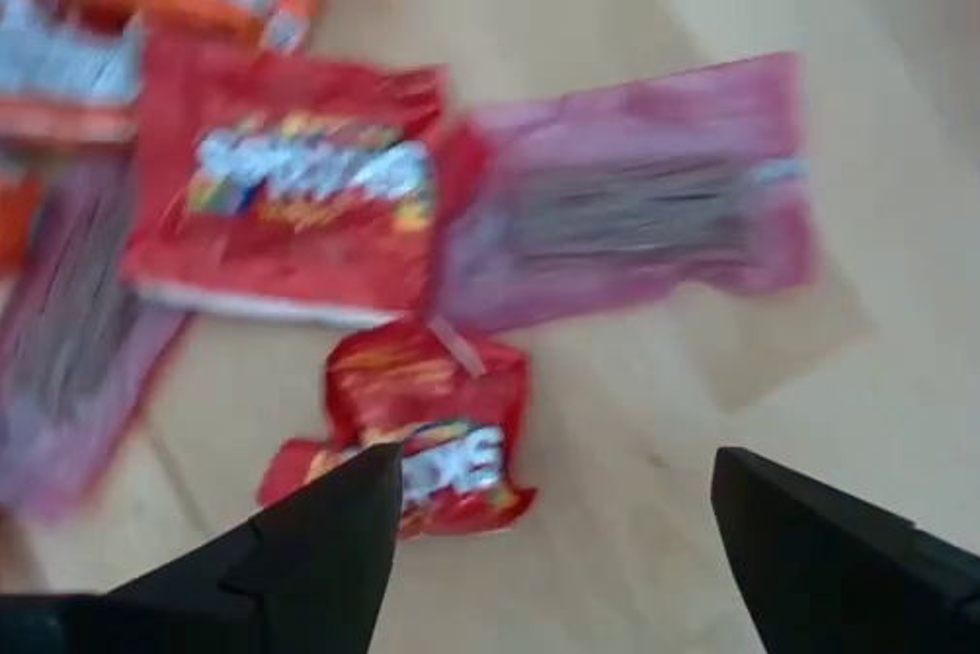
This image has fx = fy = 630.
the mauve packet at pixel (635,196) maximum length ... 0.097 metres
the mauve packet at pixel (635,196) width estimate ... 0.063 metres
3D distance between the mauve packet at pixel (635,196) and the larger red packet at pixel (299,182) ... 0.091 metres
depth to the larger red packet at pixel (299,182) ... 0.169 metres
